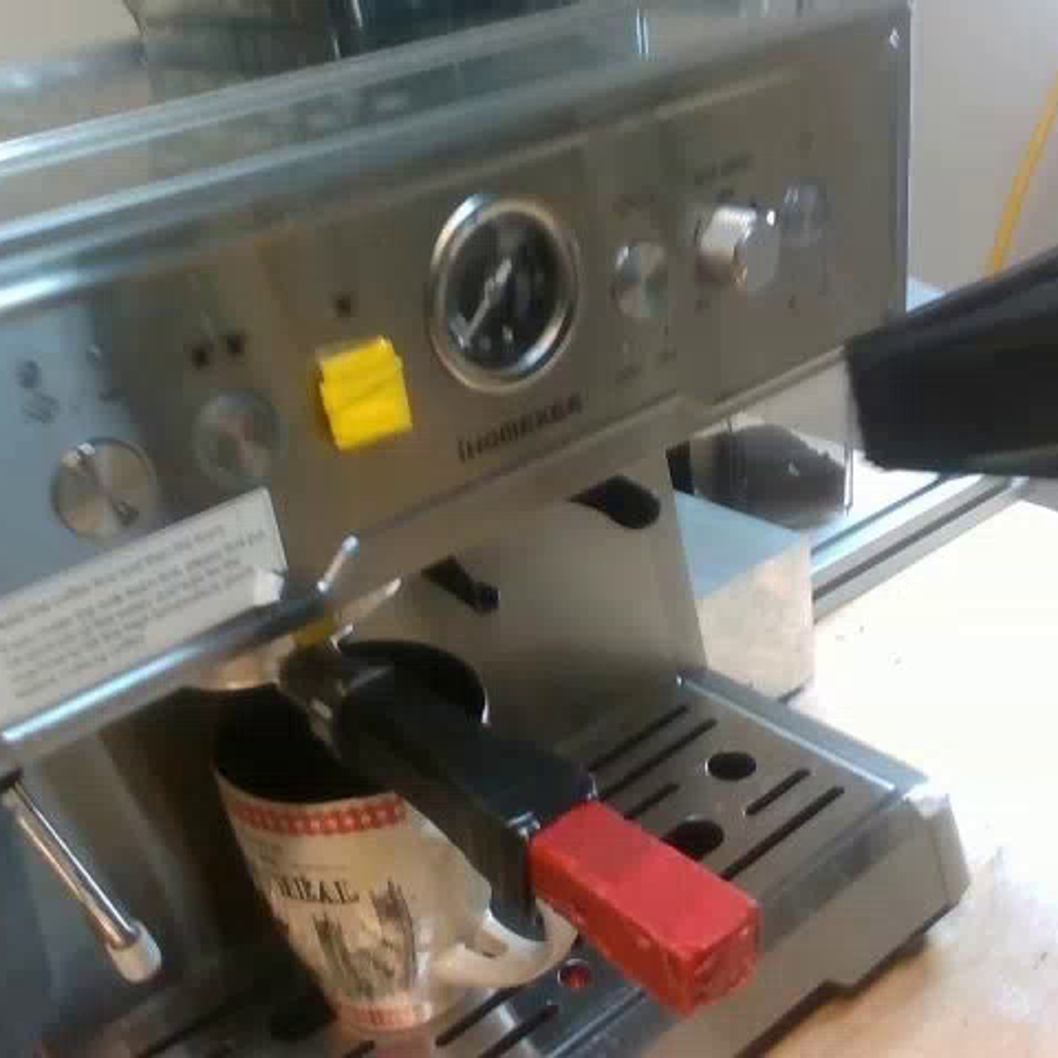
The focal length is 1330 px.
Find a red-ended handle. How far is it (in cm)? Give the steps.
Position in the image: (668, 924)
Edges: (548, 827), (745, 980)
Size in pixels = √((745 − 548)² + (980 − 827)²) = 249 px
Actual size ≈ 4.9 cm
Distance from the camera = focal length × actual size / size in pixels = 1330 × 4.9 / 249 = 26.2 cm
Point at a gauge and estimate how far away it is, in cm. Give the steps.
Position in the image: (503, 296)
Edges: (495, 388), (512, 201)
Size in pixels = √((512 − 495)² + (388 − 201)²) = 188 px
Actual size ≈ 4.3 cm
Distance from the camera = focal length × actual size / size in pixels = 1330 × 4.3 / 188 = 30.4 cm
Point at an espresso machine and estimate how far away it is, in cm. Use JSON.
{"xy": [214, 380], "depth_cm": 26.8}
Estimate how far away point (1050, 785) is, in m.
0.565
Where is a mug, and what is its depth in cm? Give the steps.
Position in the image: (364, 887)
Edges: (219, 783), (474, 986)
Size in pixels = √((474 − 219)² + (986 − 783)²) = 326 px
Actual size ≈ 10.0 cm
Distance from the camera = focal length × actual size / size in pixels = 1330 × 10.0 / 326 = 40.8 cm
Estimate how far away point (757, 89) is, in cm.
34.7
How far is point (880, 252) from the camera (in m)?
0.402
